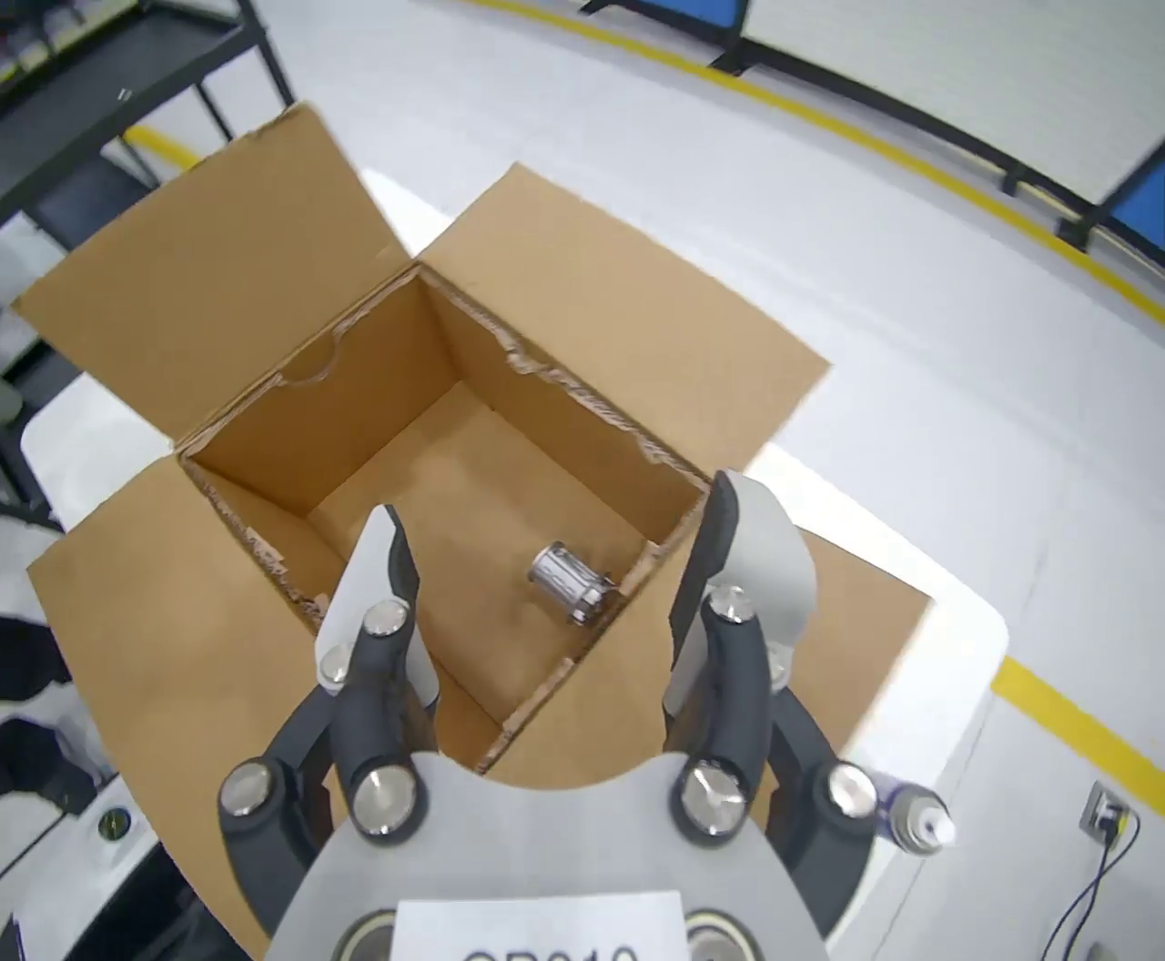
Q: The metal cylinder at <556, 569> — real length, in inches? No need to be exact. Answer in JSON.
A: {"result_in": 3}
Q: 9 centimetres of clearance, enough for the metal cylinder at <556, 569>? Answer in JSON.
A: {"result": true}
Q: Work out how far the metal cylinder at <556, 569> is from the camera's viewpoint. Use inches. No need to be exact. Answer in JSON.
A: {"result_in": 15}
